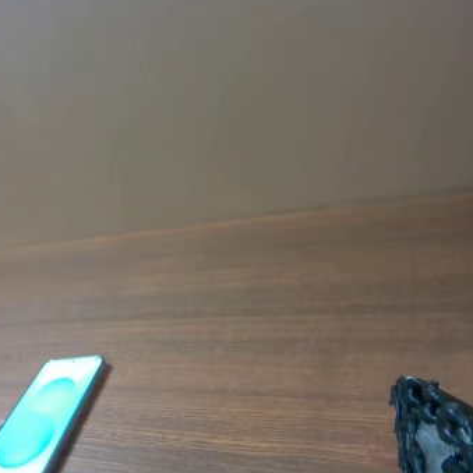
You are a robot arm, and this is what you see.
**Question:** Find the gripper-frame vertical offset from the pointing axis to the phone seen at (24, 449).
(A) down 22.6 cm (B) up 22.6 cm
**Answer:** (A)

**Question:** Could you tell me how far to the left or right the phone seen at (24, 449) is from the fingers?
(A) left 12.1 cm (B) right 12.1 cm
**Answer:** (A)

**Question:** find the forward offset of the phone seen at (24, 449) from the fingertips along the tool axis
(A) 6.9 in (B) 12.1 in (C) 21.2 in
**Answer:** (A)

